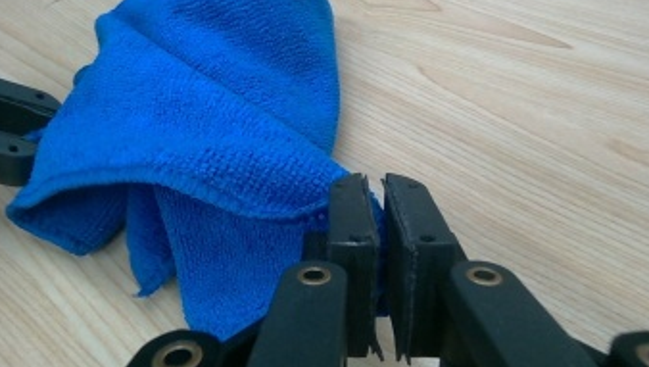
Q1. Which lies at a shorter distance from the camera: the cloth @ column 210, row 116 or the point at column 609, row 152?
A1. The cloth @ column 210, row 116.

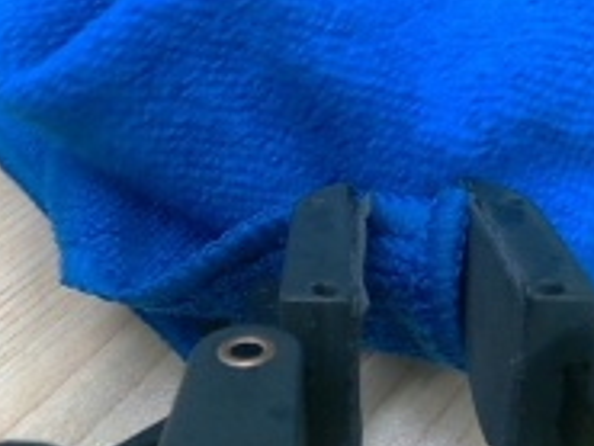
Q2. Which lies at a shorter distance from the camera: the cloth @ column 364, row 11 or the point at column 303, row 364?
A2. The point at column 303, row 364.

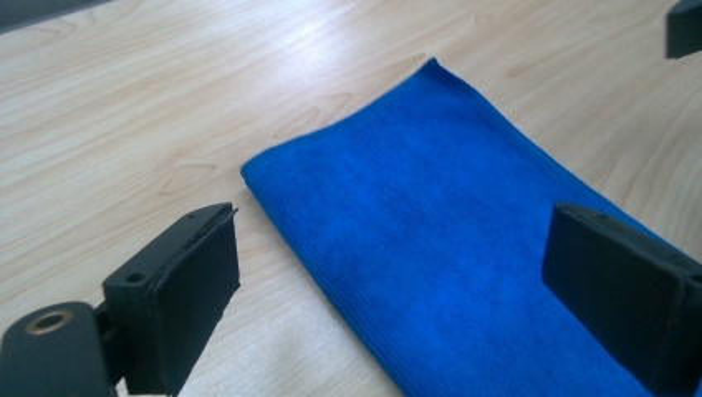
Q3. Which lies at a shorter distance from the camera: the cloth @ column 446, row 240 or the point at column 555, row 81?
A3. The cloth @ column 446, row 240.

